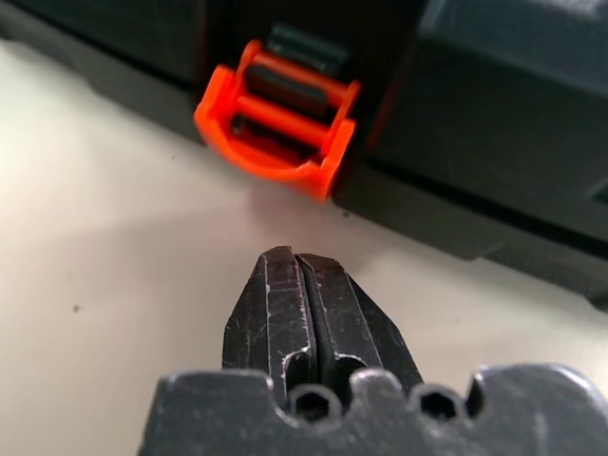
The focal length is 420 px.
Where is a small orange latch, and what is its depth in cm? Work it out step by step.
Location: (229, 100)
Opposite edges: (207, 88), (347, 145)
Span in pixels = √((347 − 207)² + (145 − 88)²) = 151 px
True span ≈ 2.8 cm
Distance from the camera = focal length × true span ÷ span in pixels = 420 × 2.8 ÷ 151 = 7.8 cm
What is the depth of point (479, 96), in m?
0.07
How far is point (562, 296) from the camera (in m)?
0.11
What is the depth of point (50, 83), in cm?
12.7
